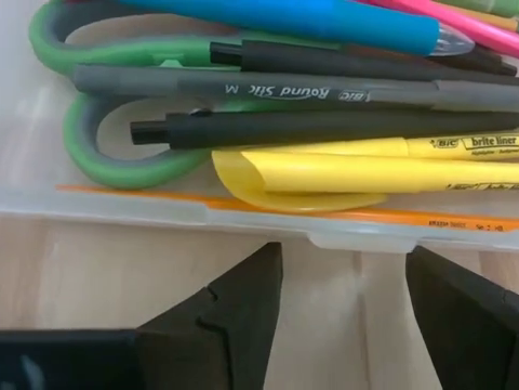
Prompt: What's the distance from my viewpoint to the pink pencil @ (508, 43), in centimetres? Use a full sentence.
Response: The camera sees the pink pencil @ (508, 43) at a depth of 13.2 cm.

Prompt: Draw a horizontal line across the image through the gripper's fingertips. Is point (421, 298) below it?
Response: Yes.

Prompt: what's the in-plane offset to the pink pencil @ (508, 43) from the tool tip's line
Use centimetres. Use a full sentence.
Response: For the TCP to aim directly at the pink pencil @ (508, 43), the required in-plane correction is 6.4 cm to the right and 6.4 cm up.

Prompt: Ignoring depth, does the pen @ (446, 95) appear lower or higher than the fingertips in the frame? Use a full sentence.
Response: In the frame, the pen @ (446, 95) appears higher than the fingertips.

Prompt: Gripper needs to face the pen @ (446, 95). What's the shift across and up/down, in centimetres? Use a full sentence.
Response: For the TCP to aim directly at the pen @ (446, 95), the required in-plane correction is 3.4 cm to the right and 4.6 cm up.

